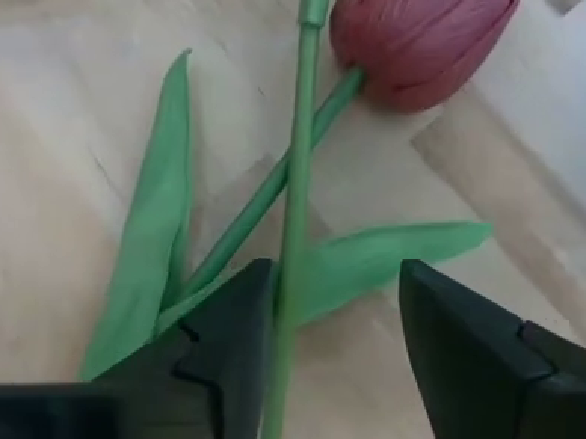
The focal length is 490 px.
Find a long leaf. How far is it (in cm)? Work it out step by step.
Pixel: (157, 219)
Opposite edges: (129, 212), (184, 228)
Size in pixels = √((184 - 129)² + (228 - 212)²) = 57 px
Physical size ≈ 1.4 cm
Distance from the camera = focal length × physical size / size in pixels = 490 × 1.4 / 57 = 12.0 cm
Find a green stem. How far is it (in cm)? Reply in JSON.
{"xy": [345, 91], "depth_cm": 11.9}
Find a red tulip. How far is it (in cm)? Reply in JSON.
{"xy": [422, 11], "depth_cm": 10.5}
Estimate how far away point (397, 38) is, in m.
0.10
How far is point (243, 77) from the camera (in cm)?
12.9
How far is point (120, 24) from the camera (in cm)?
13.0
